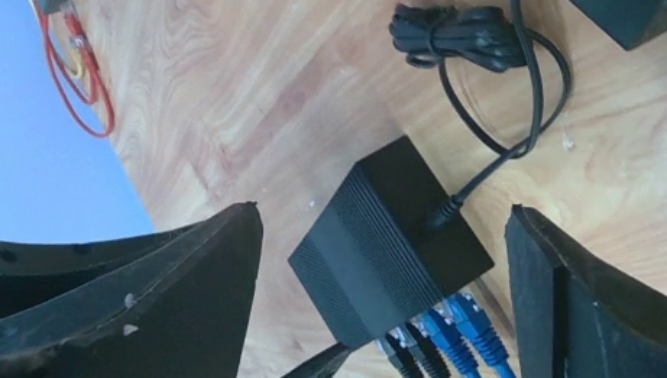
the camera and point (185, 129) less than 30 centimetres apart? (Y/N) N
the camera and point (407, 10) less than 10 centimetres apart? (Y/N) N
the camera and point (146, 178) less than 50 centimetres apart? (Y/N) N
the camera and point (404, 123) less than 33 centimetres apart? (Y/N) Y
the camera and point (133, 99) less than 29 centimetres apart? (Y/N) N
the camera and point (378, 203) less than 52 centimetres apart? (Y/N) Y
